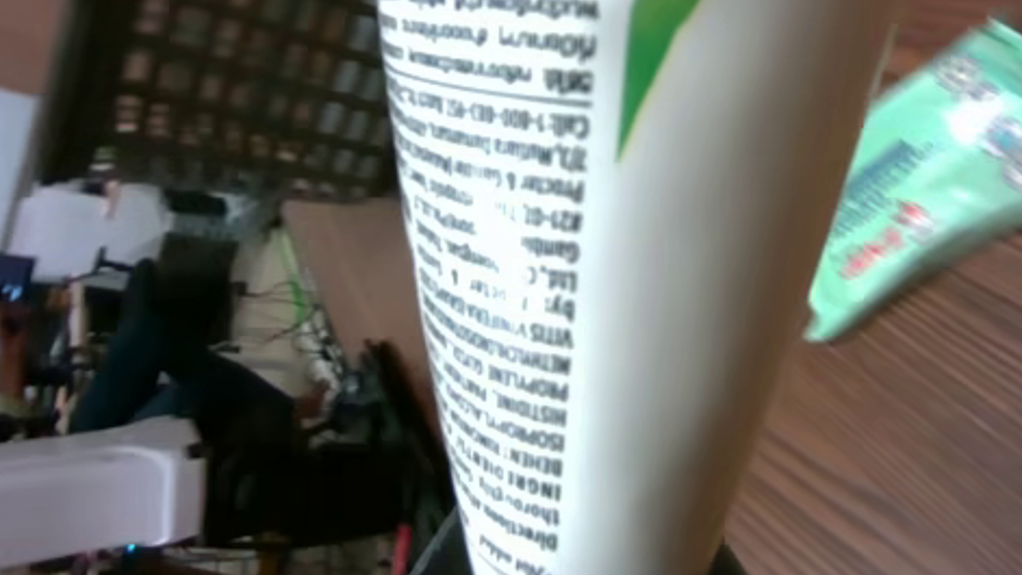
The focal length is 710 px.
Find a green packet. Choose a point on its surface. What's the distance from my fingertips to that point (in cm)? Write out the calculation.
Where the fingertips would meet: pixel (578, 496), depth ≈ 9.5 cm
Green packet: pixel (992, 146), depth ≈ 24.7 cm
Forward = object depth − fingertip depth = 24.7 − 9.5 = 15.2 cm
Right of the fingertips ≈ 14.6 cm
Down from the fingertips ≈ -6.7 cm
Distance = √(forward² + right² + down²) = √(15.2² + 14.6² + (-6.7)²) = 22.1 cm
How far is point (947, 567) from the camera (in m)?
0.254
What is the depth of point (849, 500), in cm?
28.6
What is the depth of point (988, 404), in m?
0.255
